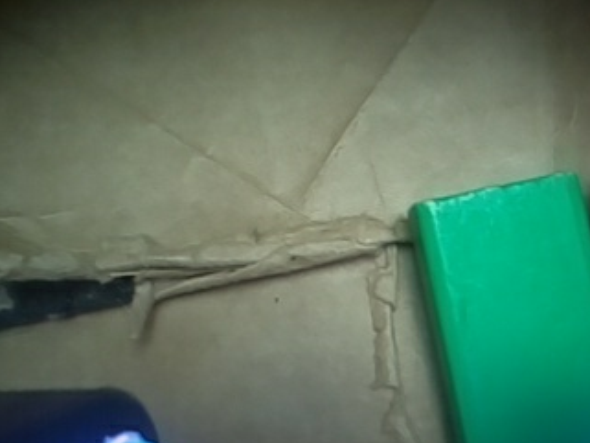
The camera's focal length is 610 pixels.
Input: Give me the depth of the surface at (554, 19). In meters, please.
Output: Estimated at 0.125 meters.
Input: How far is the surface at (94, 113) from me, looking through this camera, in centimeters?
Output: It's 13.7 centimeters away.
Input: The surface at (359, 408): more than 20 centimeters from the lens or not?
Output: No
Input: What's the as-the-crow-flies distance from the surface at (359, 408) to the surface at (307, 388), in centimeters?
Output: Looks like 1.1 centimeters.
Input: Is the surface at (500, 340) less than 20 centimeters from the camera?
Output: Yes
